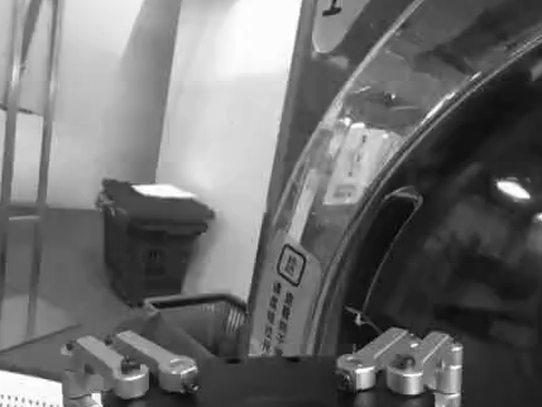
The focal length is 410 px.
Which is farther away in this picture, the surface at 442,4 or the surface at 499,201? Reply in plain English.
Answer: Of the surface at 442,4 and the surface at 499,201, the camera is farther from the surface at 499,201.
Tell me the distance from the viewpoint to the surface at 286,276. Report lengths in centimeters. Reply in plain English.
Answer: From the lens, the surface at 286,276 is about 25.9cm away.
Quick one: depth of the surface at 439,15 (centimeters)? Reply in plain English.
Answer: The surface at 439,15 is at a depth of 19.6cm.
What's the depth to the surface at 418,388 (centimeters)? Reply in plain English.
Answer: From where the picture was taken, the surface at 418,388 is about 12.6cm away.
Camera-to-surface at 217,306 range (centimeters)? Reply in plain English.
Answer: The z-distance from the camera to the surface at 217,306 is 134.8cm.
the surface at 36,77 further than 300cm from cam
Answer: No.
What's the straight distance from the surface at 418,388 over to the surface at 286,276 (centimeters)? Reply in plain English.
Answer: The segment joining the surface at 418,388 and the surface at 286,276 has a length of 13.8cm.
